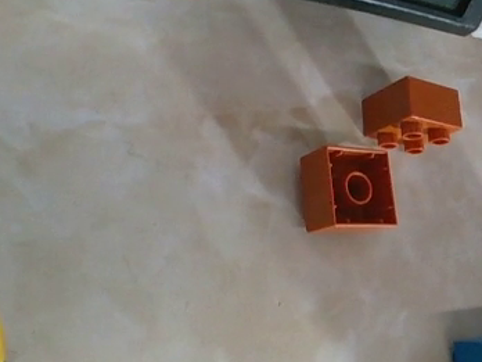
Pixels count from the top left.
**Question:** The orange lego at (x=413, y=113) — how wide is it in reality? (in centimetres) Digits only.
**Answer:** 4.3

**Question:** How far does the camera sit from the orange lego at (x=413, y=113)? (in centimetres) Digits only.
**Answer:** 23.0

